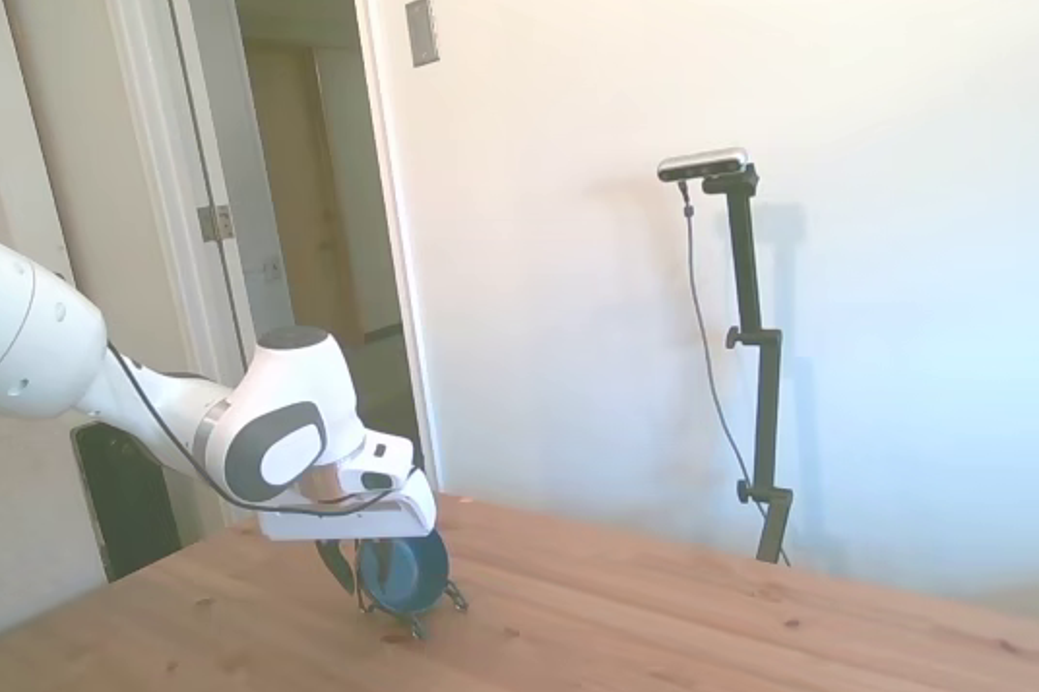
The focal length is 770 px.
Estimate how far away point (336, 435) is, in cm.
76.3
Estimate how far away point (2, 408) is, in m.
0.516
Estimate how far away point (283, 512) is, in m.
0.846
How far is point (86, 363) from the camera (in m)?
0.537
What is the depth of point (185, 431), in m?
0.704
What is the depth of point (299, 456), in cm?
70.7
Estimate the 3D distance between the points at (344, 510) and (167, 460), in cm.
19.4
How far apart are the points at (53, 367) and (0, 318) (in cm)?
4.8
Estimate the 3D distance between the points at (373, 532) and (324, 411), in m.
0.173
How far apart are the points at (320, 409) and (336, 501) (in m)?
0.122
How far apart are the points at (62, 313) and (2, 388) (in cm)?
6.2
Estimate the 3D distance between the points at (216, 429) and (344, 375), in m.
0.135
